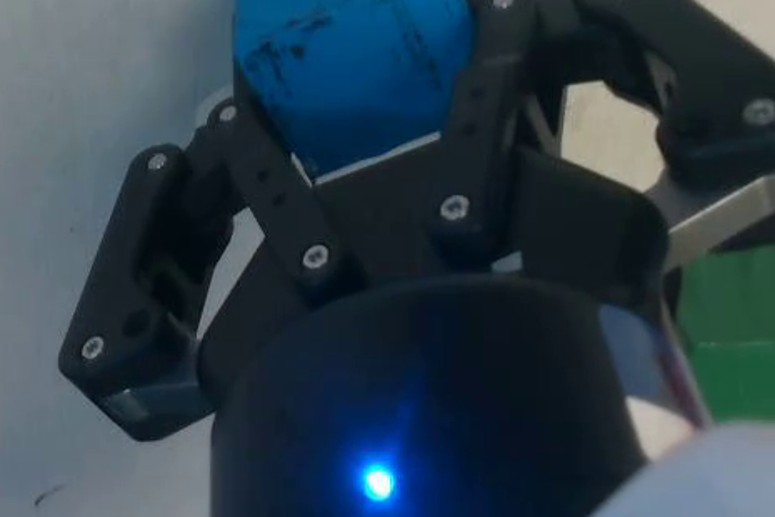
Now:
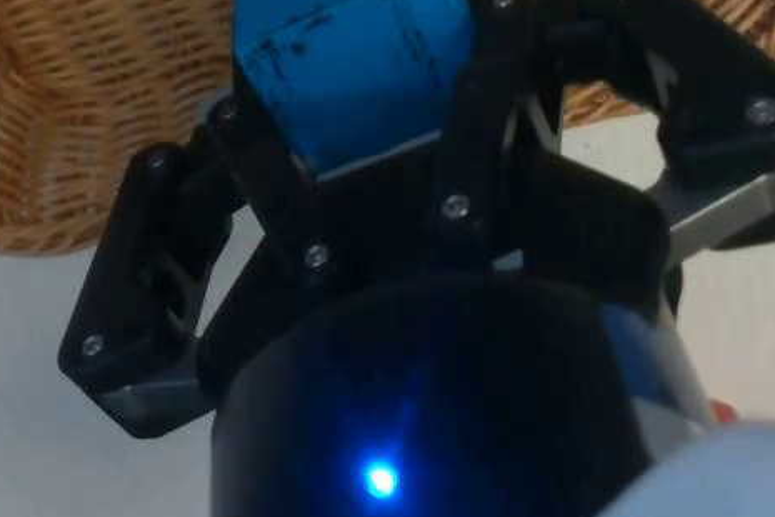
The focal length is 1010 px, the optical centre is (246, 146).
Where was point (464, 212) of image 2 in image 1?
moved
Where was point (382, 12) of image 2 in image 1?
moved
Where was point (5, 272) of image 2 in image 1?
out of view
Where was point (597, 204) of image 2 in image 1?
on the gripper
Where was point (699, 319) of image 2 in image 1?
out of view
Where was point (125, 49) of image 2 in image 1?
out of view
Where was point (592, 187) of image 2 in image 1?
on the gripper
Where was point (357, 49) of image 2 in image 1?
moved
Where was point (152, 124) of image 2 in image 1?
out of view
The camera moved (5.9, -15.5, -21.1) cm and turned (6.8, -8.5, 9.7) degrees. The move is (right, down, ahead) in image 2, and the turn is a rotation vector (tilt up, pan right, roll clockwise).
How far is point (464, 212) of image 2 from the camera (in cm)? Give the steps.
In image 1: it moved, so can't triangulate
Estimated depth ≈ 13.6 cm
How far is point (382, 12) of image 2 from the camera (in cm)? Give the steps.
In image 1: it moved, so can't triangulate
Estimated depth ≈ 17.9 cm
